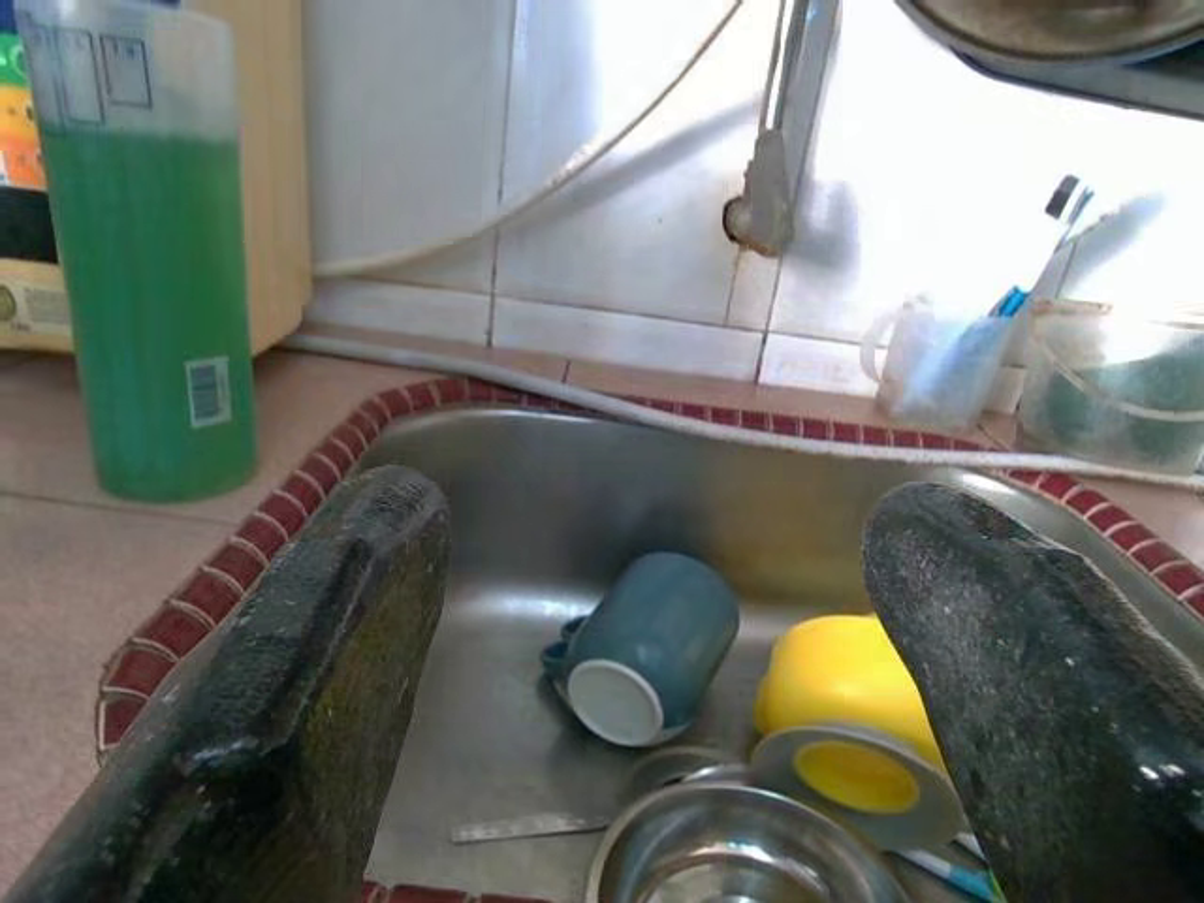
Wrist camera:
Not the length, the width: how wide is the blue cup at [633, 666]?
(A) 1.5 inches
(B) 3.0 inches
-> (B)
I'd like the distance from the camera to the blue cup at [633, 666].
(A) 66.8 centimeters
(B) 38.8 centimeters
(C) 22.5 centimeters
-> (B)
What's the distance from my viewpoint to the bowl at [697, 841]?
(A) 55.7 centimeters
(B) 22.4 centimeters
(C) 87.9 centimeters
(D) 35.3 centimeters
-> (D)
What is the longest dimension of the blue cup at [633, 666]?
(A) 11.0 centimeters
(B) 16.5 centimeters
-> (A)
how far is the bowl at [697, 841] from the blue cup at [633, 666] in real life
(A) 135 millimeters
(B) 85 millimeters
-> (B)
